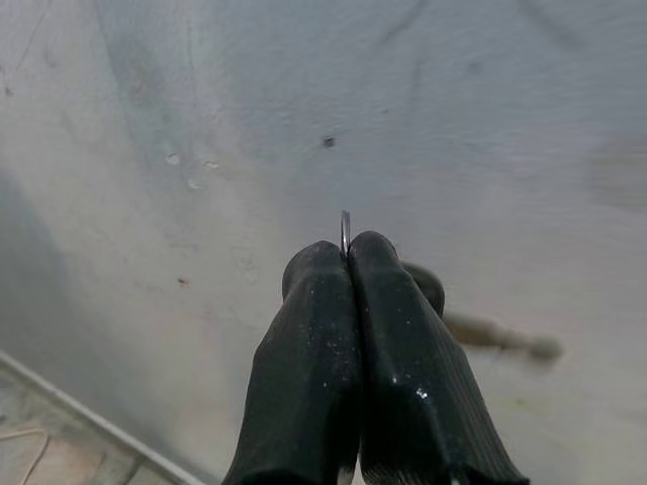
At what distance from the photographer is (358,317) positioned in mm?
71

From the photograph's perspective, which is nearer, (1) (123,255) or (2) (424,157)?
(2) (424,157)

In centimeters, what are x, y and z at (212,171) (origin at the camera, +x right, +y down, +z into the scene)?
(-8.5, -5.1, 31.8)

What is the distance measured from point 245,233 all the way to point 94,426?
91.2 cm

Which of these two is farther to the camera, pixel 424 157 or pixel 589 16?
pixel 424 157

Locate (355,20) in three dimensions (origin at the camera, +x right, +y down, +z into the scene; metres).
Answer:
(0.016, -0.108, 0.205)

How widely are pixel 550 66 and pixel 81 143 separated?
1.307 feet

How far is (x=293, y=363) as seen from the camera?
2.32 inches

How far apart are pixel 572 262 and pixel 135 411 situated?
85.5 cm

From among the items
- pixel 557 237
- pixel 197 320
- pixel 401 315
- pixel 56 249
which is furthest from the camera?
pixel 56 249

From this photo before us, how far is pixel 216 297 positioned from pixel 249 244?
0.10 metres

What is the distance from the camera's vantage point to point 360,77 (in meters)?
0.22

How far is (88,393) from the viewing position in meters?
0.92

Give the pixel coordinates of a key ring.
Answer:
(345, 231)

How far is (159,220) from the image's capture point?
394 mm

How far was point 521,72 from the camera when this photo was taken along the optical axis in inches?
7.07

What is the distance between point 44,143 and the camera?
43.4cm

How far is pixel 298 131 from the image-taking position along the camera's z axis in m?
0.26
